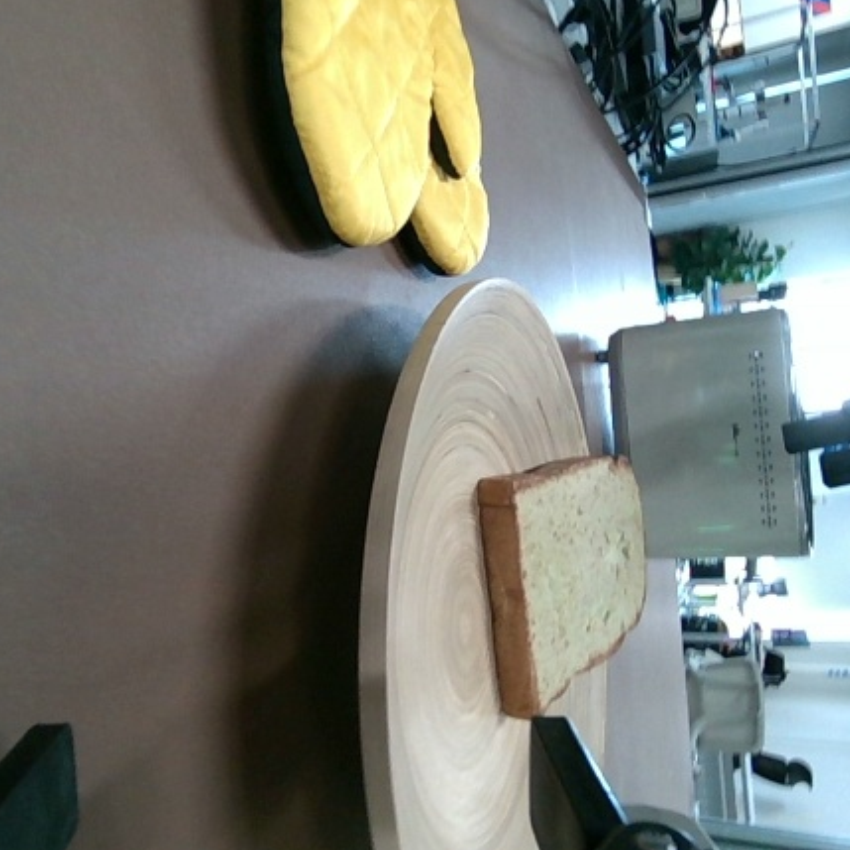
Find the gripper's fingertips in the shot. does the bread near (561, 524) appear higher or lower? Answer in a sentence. In the shot, the bread near (561, 524) appears higher than the gripper's fingertips.
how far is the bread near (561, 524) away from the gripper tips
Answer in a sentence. That's about 27.1 centimetres.
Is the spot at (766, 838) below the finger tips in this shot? Yes.
